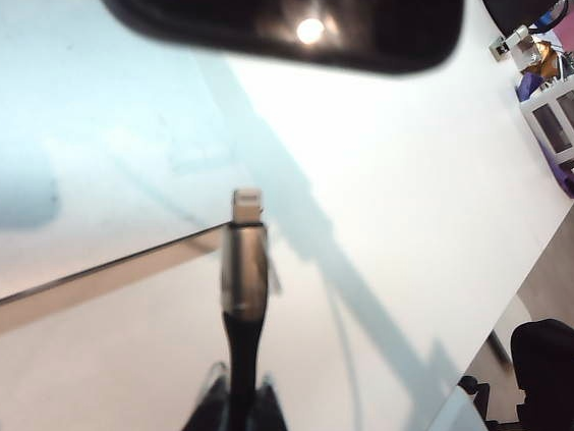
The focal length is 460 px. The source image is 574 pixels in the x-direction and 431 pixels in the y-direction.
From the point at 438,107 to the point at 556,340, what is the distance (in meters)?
1.01

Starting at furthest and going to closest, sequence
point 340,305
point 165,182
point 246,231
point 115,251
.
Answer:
point 340,305
point 165,182
point 115,251
point 246,231

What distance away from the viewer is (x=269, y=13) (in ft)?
0.28

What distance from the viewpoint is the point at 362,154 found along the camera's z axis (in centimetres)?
44.5

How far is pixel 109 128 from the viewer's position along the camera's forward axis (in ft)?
0.77

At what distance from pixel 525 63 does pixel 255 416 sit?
1282mm

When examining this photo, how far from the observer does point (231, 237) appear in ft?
0.31

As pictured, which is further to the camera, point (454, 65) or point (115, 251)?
point (454, 65)

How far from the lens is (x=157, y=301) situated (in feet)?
0.78

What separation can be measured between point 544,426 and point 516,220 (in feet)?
3.04

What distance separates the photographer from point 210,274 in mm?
266

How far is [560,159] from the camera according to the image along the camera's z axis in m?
0.97

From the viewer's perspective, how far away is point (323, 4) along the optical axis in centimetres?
8.9

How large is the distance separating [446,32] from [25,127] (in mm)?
182

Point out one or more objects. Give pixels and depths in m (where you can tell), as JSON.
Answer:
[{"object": "charging cable", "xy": [244, 279]}, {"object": "phone", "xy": [288, 8], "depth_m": 0.086}]

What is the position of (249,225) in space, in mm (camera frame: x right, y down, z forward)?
(-8, 2, 95)

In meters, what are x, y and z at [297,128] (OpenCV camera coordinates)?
(0.009, -0.072, 0.385)

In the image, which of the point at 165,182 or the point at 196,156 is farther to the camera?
the point at 196,156
